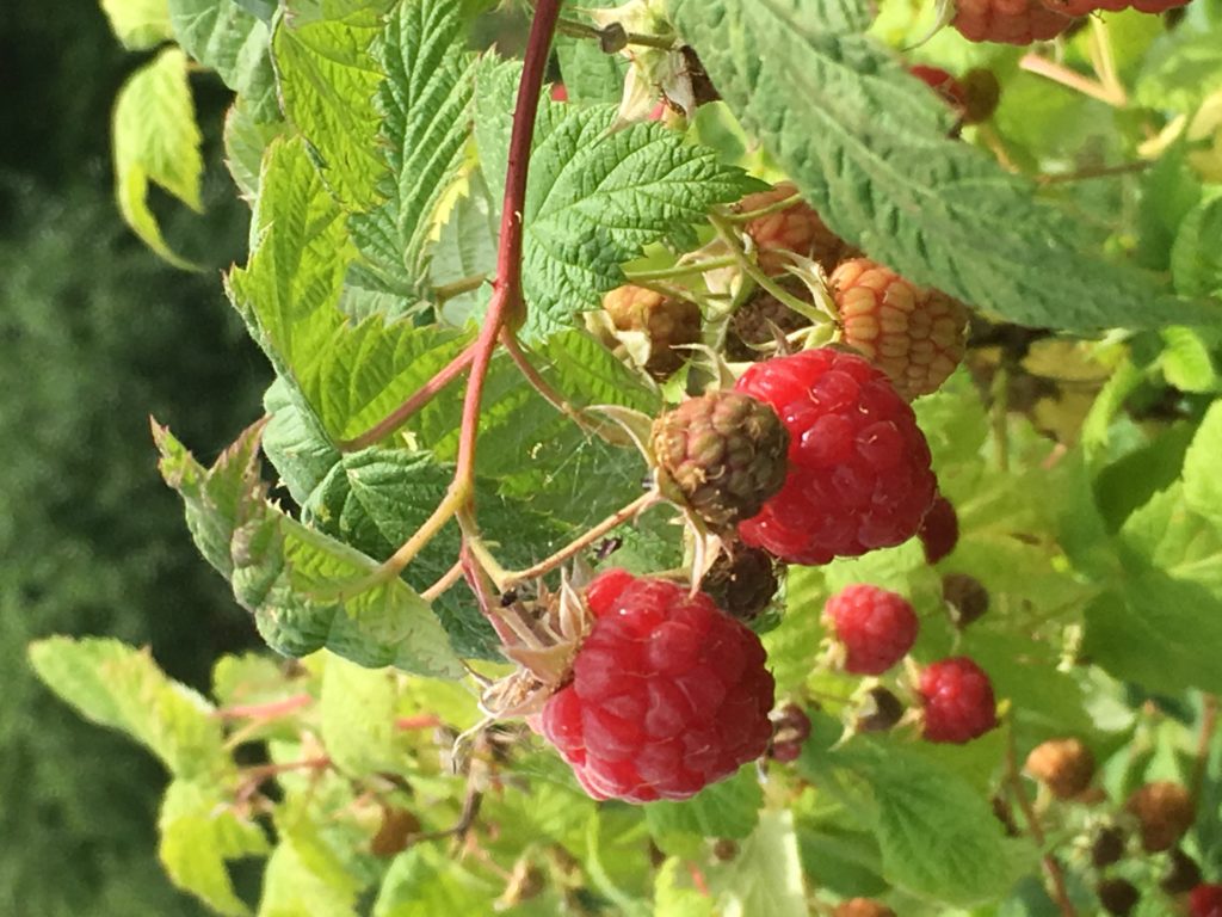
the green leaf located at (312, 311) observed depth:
7 in
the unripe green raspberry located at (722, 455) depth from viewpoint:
6 in
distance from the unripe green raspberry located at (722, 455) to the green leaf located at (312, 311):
2 in
